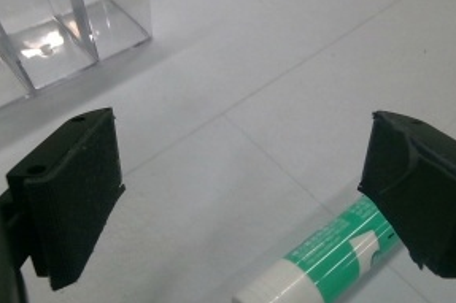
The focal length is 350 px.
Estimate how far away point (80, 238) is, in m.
0.083
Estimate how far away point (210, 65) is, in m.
0.220
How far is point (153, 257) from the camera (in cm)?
15.2
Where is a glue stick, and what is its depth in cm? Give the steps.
Pixel: (315, 275)
Edge pixels: (296, 250), (336, 301)
Size in pixels = √((336 − 296)² + (301 − 250)²) = 65 px
Physical size ≈ 2.5 cm
Depth = focal length × physical size ÷ size in pixels = 350 × 2.5 ÷ 65 = 13.5 cm
